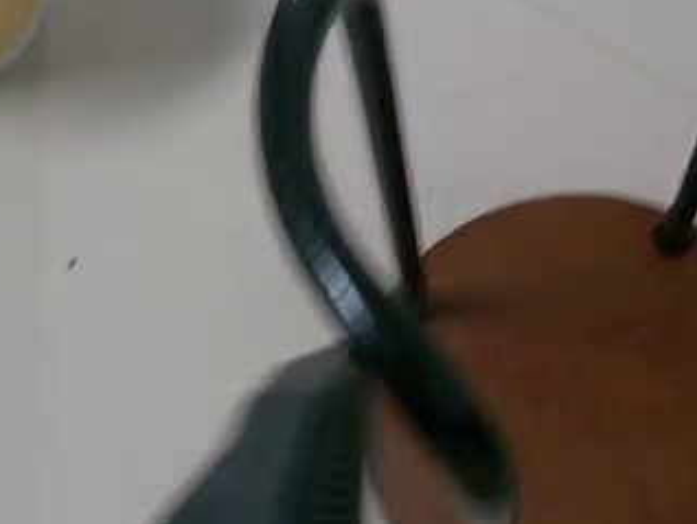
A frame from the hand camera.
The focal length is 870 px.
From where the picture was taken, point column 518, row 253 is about 0.210 m away.
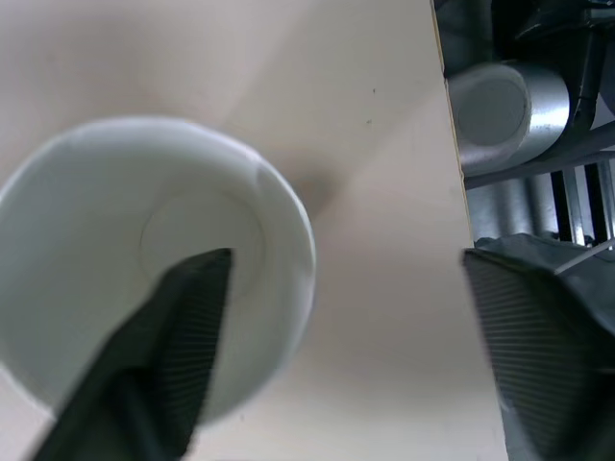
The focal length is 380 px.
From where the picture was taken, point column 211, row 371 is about 0.085 m away.
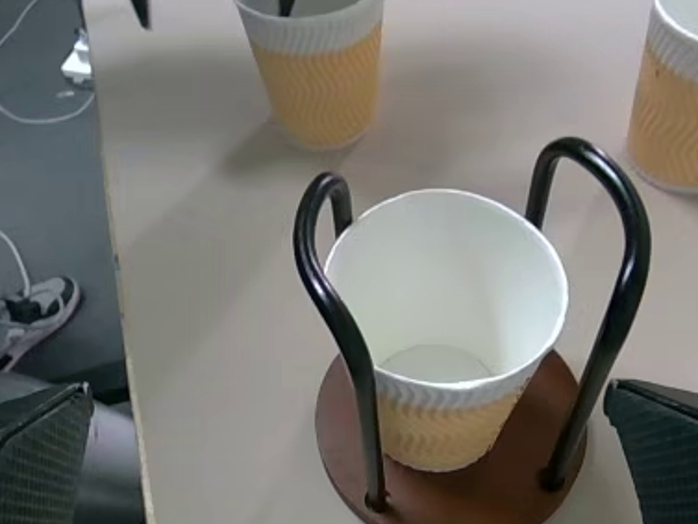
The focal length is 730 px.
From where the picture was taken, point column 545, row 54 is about 0.428 m away.
